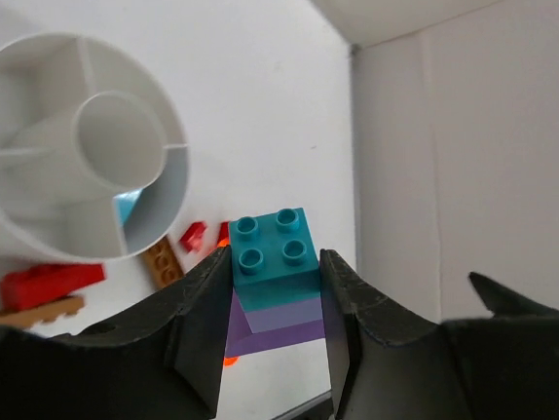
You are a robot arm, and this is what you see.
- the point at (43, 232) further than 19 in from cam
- No.
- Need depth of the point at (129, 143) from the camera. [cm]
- 27.0 cm.
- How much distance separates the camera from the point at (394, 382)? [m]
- 0.051 m.
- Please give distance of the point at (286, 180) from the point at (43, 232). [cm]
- 36.5 cm.
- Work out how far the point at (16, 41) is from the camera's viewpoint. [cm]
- 21.6 cm.
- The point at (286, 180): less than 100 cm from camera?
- Yes.
